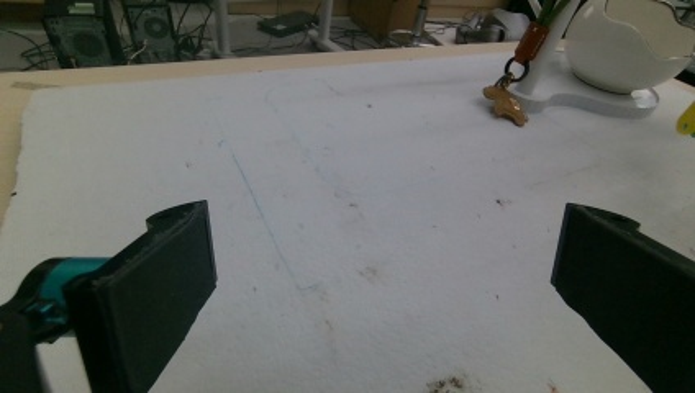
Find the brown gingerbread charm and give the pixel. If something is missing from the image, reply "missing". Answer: x=508, y=105
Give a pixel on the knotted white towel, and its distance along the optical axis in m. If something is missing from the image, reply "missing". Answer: missing
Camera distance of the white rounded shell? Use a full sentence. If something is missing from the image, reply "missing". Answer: Relative to the camera, the white rounded shell sits at a depth of 0.385 metres.
